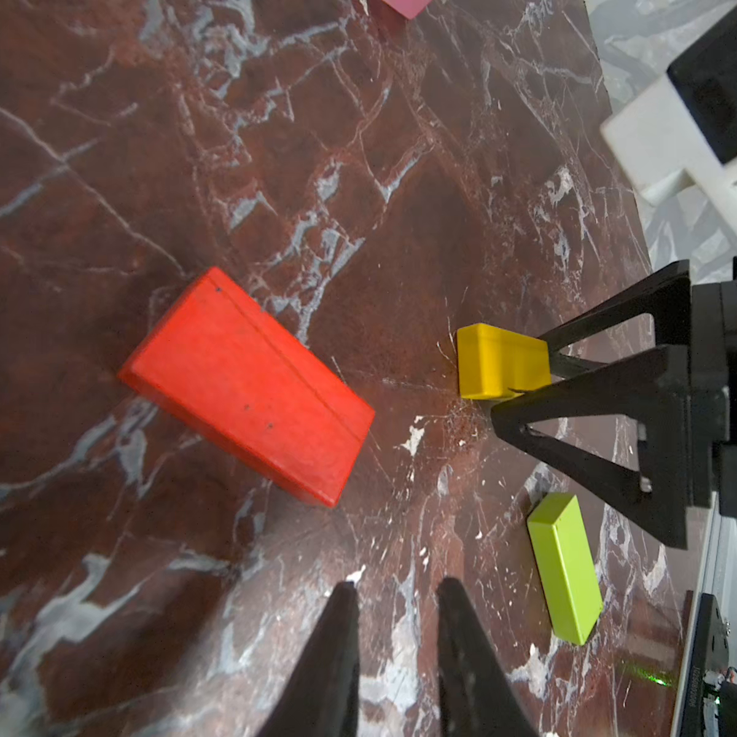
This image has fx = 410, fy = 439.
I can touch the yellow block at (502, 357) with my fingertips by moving 0.046 metres to the right, 0.009 metres up and 0.103 metres forward.
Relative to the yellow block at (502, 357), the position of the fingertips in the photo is lower.
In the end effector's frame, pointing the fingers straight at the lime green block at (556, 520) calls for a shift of 0.075 metres to the right and 0.063 metres down.
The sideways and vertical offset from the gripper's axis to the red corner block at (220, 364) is 0.042 metres to the left and 0.045 metres up.
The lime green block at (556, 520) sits 0.129 metres from the gripper's fingertips.
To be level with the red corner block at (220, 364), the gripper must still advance 0.024 metres.
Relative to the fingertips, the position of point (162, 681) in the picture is lower.
